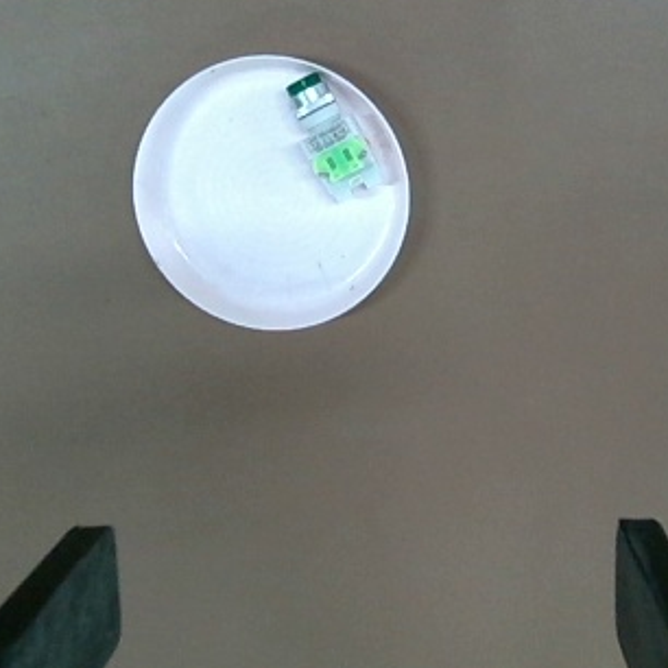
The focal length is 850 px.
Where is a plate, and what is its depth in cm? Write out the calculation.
Pixel: (241, 228)
Edges: (134, 192), (409, 192)
Apparent size = 409 - 134 = 275 px
Actual size ≈ 18.5 cm
Depth = focal length · actual size / apparent size = 850 · 18.5 / 275 = 57.2 cm
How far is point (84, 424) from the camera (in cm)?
61.7
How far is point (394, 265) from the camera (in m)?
0.585
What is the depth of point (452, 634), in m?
0.637
